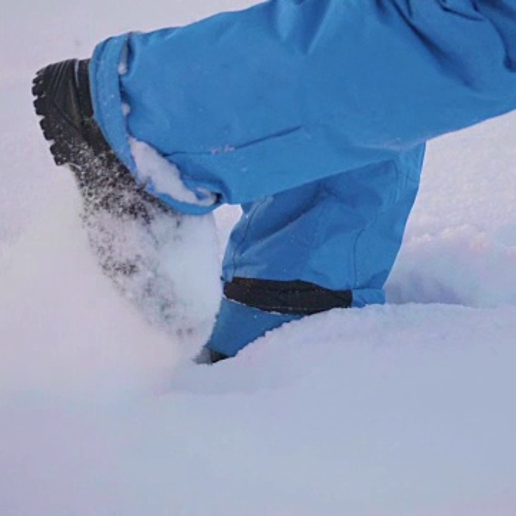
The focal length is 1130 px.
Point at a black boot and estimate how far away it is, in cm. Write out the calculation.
Location: (109, 194)
Endpoints: (46, 68), (178, 331)
Size in pixels = sqrt((178 - 46)**2 + (331 - 68)**2) = 294 px
Physical size ~ 30.0 cm
Depth = focal length * physical size / size in pixels = 1130 * 30.0 / 294 = 115.3 cm
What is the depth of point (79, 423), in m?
1.085
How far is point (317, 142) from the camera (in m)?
1.100
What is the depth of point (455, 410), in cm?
107.4
